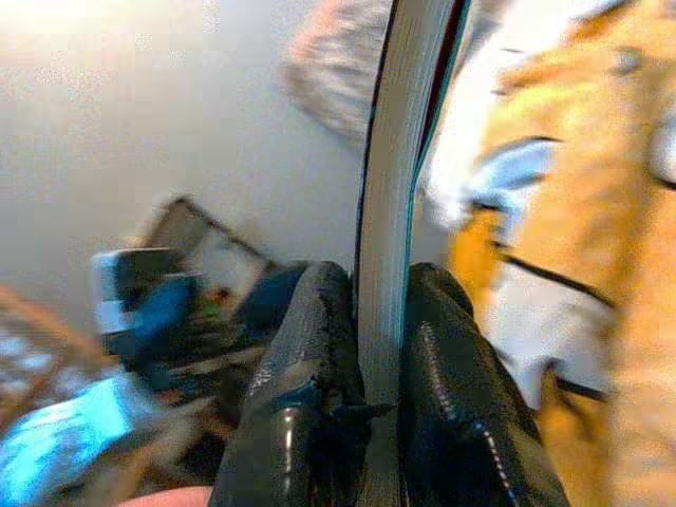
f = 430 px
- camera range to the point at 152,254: 31 centimeters
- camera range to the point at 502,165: 41 centimeters
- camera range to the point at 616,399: 24 centimeters
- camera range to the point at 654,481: 20 centimeters
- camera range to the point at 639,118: 34 centimeters
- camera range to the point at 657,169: 31 centimeters
